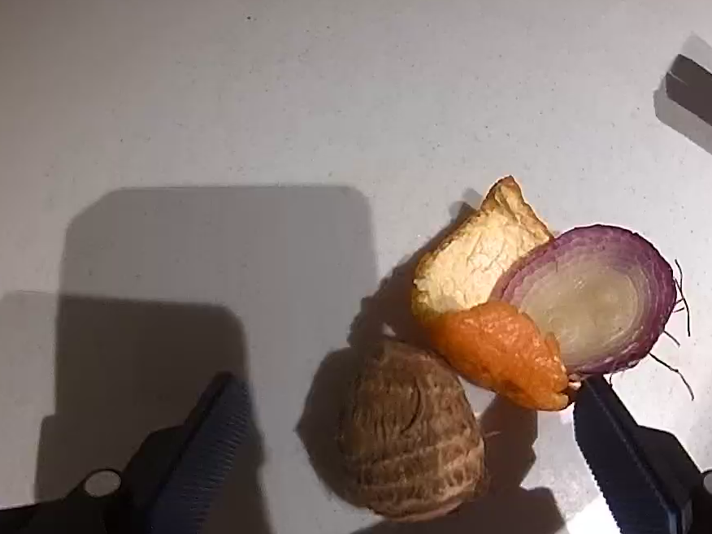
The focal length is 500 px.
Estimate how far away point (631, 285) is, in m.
0.12
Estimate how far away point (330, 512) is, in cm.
11.5
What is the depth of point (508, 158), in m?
0.17
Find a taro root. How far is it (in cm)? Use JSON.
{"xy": [410, 442], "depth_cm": 9.9}
